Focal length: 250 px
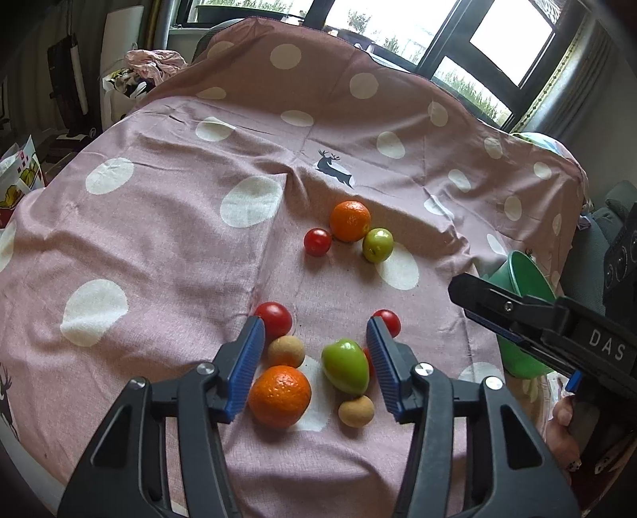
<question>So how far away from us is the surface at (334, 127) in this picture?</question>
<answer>Depth: 42.8 cm.</answer>
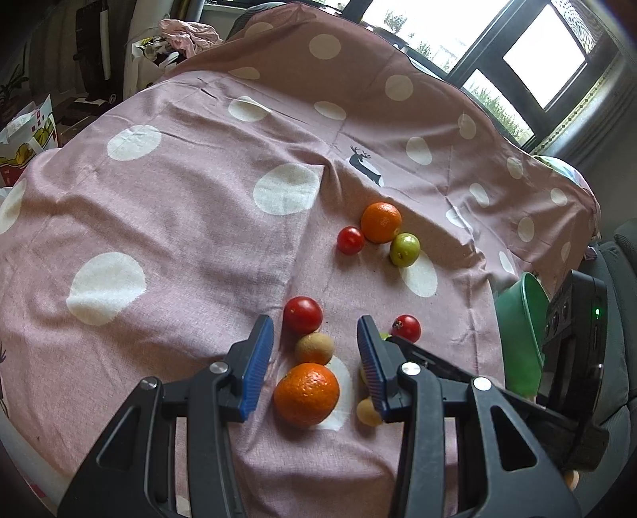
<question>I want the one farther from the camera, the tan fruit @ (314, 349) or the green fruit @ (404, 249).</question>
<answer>The green fruit is further.</answer>
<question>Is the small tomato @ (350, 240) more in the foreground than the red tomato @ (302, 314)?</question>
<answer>No</answer>
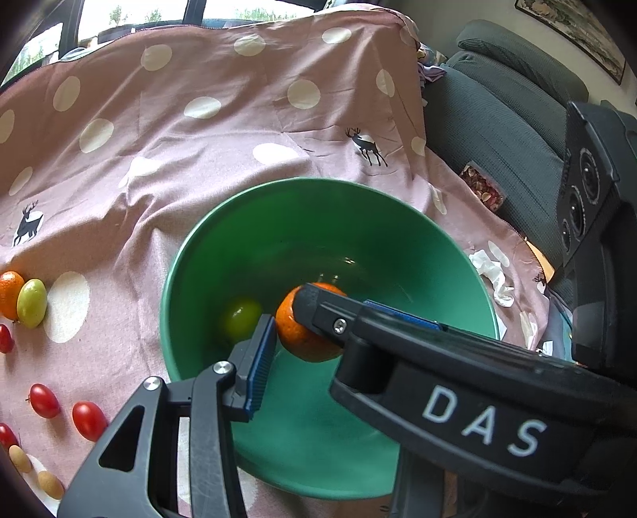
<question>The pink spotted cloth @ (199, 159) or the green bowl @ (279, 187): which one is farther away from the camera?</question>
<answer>The pink spotted cloth, I'd say.</answer>
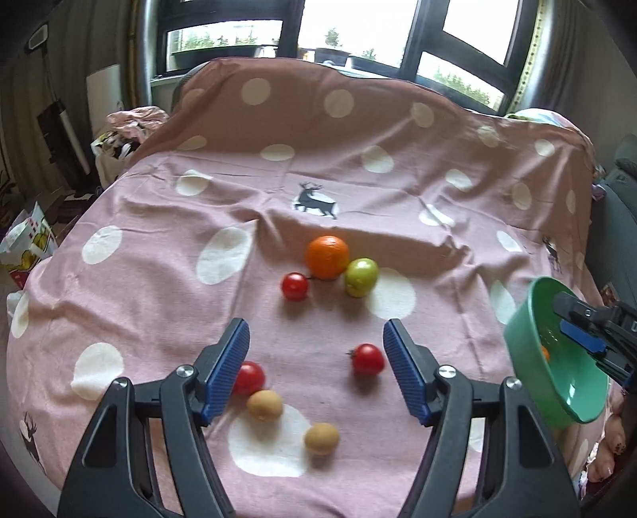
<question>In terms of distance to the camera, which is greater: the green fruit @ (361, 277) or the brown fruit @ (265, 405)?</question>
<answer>The green fruit.</answer>
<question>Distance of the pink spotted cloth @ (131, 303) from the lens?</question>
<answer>The camera is 19.1 cm from the pink spotted cloth @ (131, 303).</answer>
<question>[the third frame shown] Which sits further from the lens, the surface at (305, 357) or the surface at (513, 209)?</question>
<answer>The surface at (513, 209) is further.</answer>
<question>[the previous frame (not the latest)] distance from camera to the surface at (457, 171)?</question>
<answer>The camera is 48.3 cm from the surface at (457, 171).</answer>
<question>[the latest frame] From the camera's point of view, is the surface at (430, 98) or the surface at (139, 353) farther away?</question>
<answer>Probably the surface at (430, 98).</answer>
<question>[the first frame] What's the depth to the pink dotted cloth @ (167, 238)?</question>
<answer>Around 19.1 cm.</answer>
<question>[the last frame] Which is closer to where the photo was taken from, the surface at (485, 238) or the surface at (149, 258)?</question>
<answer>Closer: the surface at (149, 258)</answer>
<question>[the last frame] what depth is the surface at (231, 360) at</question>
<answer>Roughly 9.3 cm.</answer>
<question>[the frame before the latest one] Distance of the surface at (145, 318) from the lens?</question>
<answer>The camera is 13.4 cm from the surface at (145, 318).</answer>
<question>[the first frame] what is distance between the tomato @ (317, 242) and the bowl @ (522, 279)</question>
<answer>Around 34.7 cm, point to point.</answer>
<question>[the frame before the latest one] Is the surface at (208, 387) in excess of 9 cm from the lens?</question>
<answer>No</answer>
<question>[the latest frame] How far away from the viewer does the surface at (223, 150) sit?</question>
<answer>Close to 42.5 cm.</answer>
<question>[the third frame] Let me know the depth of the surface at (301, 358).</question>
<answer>The depth is 11.1 cm.</answer>
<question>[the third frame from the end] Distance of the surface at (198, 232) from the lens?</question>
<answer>Maybe 18.2 cm.</answer>
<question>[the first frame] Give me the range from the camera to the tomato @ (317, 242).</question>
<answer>23.3 cm.</answer>
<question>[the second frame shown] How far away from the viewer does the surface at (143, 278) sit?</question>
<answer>The surface at (143, 278) sits about 14.4 cm away.</answer>
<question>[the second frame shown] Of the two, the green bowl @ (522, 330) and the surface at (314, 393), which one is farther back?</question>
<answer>The green bowl @ (522, 330) is the more distant one.</answer>
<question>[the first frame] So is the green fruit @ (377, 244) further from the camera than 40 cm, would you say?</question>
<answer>No</answer>
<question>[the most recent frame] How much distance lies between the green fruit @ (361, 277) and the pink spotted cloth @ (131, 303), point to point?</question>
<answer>Estimated: 23.6 cm.</answer>
